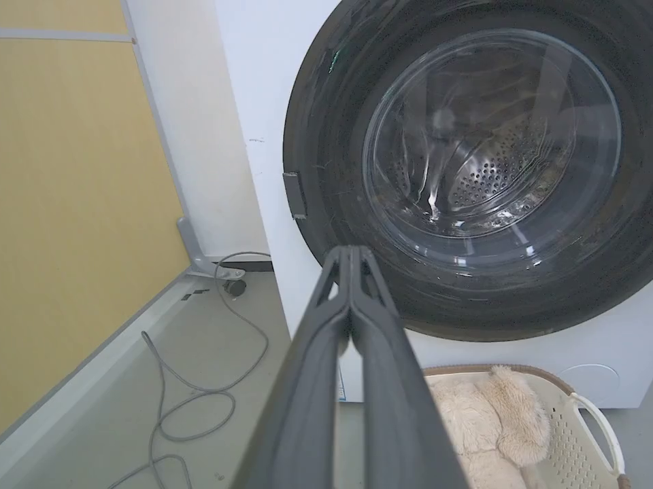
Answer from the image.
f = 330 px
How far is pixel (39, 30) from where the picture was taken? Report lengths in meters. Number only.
0.719
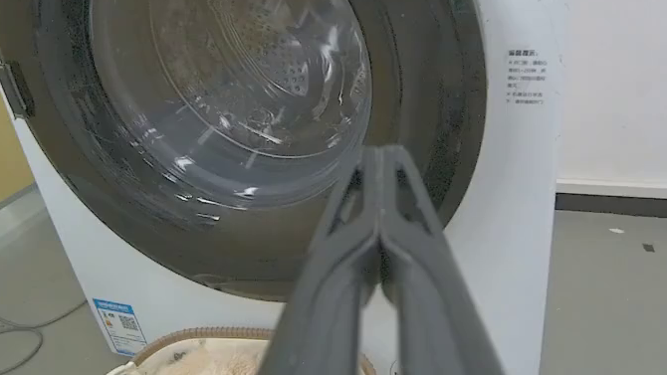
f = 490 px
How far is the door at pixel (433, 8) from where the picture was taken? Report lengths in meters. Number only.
0.339
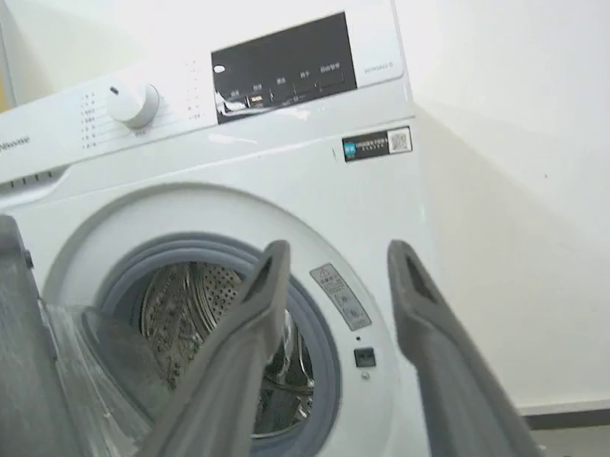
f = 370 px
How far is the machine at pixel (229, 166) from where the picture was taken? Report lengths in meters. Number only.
0.404
